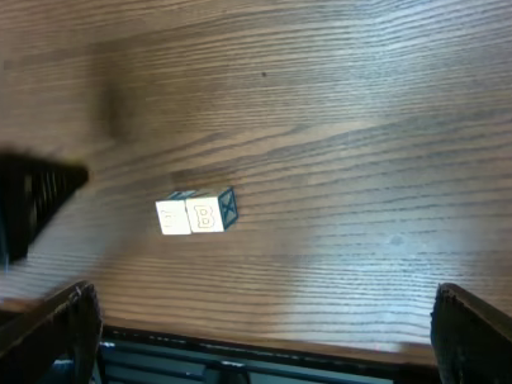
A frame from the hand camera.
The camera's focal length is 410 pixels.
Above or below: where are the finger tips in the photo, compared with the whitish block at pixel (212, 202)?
Below.
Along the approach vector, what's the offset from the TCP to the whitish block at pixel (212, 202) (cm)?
About 21.3 cm.
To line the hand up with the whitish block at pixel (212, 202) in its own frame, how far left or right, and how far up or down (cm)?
Left: 4.3 cm / down: 10.1 cm.
